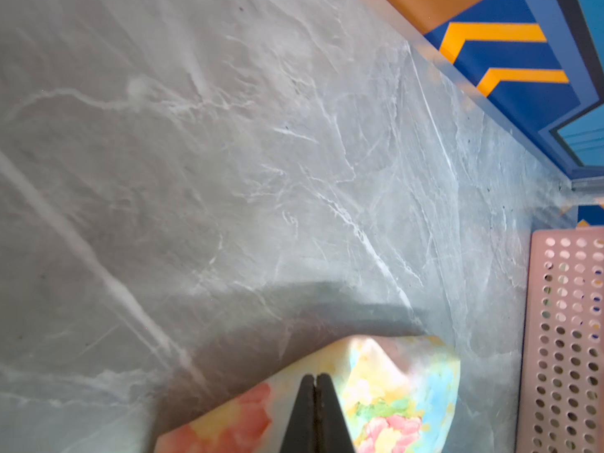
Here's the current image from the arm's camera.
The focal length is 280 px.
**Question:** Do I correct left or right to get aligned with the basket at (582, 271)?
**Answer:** right

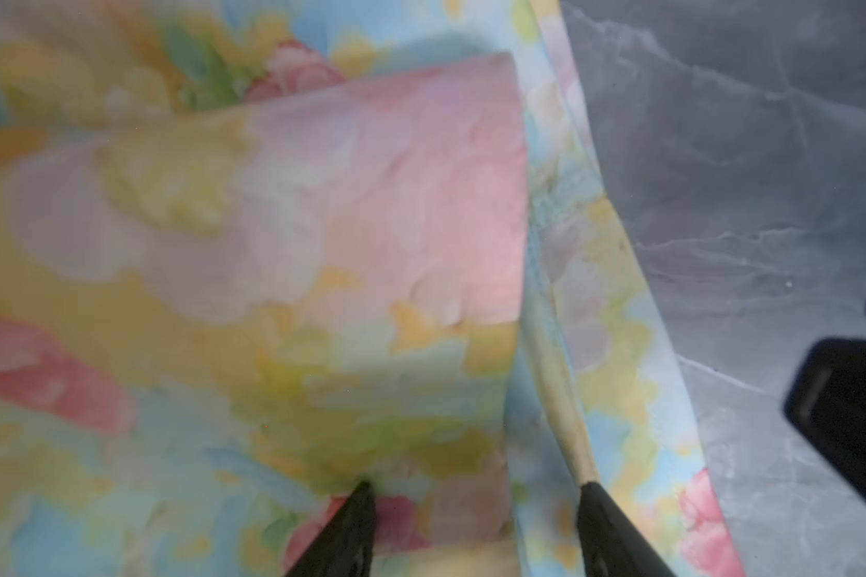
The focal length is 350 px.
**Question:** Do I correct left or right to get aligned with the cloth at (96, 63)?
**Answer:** left

